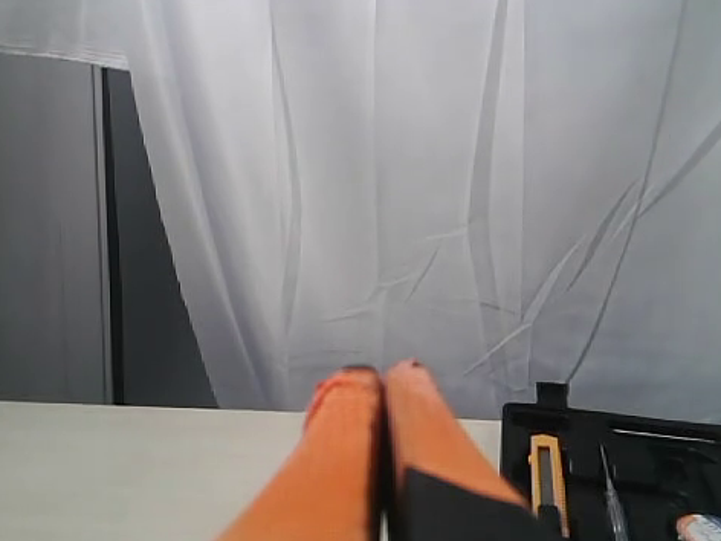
- the point at (588,86) distance from viewpoint (m): 0.648
- the point at (32,109) distance from viewpoint (m): 0.892
- the point at (604,190) distance from viewpoint (m): 0.675
- the point at (248,110) distance from viewpoint (m): 0.695
- the point at (35,297) distance from viewpoint (m): 0.969
- the point at (628,286) distance from viewpoint (m): 0.699
- depth of the point at (12,57) (m): 0.803
